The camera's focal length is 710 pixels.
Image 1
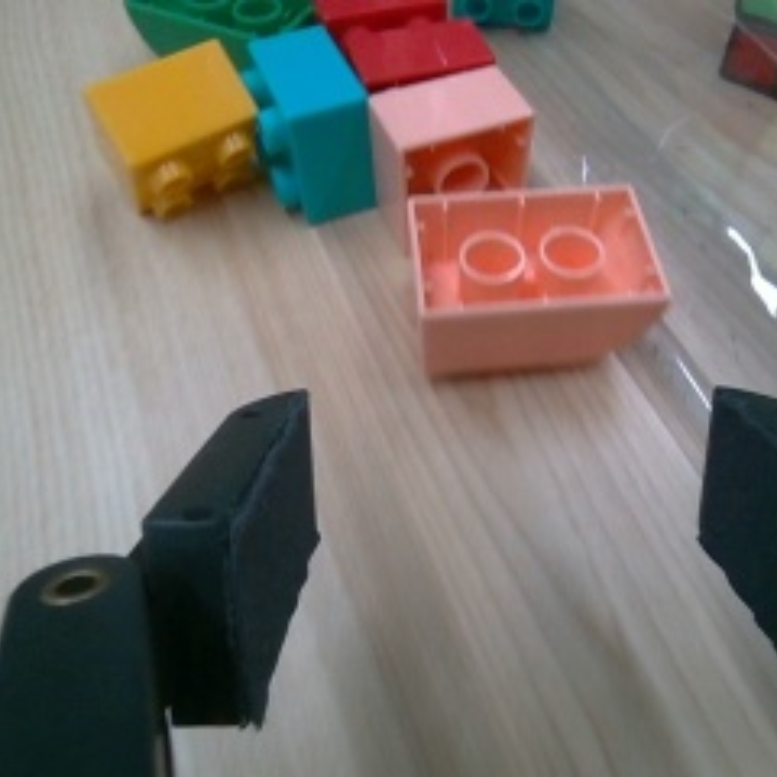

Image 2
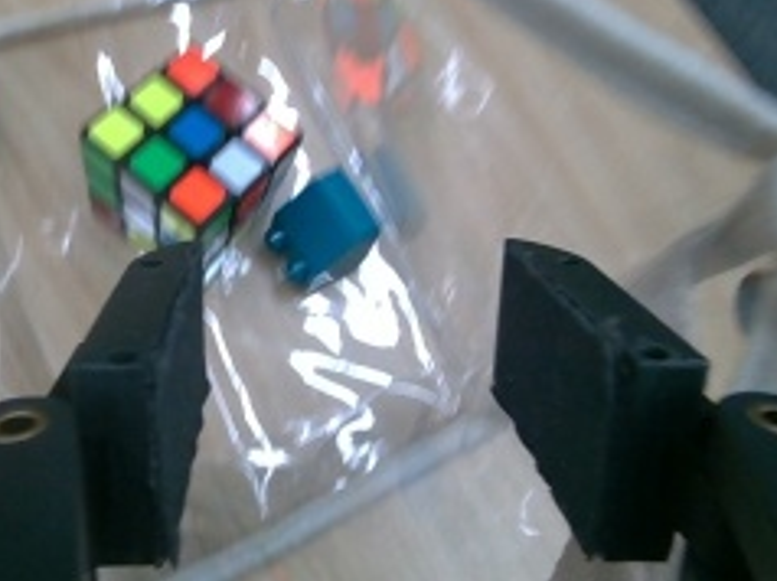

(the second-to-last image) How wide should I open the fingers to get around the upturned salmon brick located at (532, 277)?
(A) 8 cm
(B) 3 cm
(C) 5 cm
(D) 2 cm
C

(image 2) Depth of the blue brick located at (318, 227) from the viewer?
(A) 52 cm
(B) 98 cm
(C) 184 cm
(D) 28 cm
D

